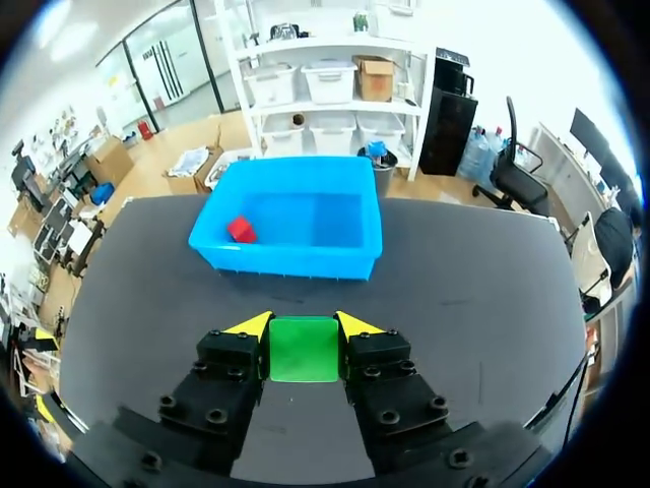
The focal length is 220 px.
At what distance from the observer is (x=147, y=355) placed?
0.204m

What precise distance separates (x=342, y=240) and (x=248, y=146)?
6.600ft

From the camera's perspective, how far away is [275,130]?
132.2 centimetres

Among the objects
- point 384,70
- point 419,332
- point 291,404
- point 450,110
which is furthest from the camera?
point 450,110

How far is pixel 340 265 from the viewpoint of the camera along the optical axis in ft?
0.765

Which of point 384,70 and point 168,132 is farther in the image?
point 168,132

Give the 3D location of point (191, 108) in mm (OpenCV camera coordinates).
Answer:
(-2056, -2187, 2727)

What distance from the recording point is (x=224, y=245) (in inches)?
8.74

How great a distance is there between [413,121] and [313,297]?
1.435m

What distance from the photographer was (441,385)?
166 millimetres

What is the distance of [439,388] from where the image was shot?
164 millimetres

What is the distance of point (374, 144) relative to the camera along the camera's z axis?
119.6cm

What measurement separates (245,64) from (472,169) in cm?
207.6

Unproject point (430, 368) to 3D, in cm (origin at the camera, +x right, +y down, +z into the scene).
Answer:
(13.2, 14.8, 18.2)

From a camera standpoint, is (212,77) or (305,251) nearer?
(305,251)

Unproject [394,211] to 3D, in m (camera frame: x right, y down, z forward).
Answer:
(0.129, -0.040, 0.321)

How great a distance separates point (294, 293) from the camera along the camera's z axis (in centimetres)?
25.8

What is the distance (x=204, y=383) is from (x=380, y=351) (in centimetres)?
6.5

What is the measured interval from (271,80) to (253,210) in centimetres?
105.0

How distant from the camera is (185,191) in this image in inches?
55.96

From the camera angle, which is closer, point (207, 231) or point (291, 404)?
point (291, 404)

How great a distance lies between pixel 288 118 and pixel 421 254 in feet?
4.597

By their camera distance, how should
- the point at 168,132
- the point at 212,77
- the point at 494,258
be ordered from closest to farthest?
1. the point at 494,258
2. the point at 212,77
3. the point at 168,132
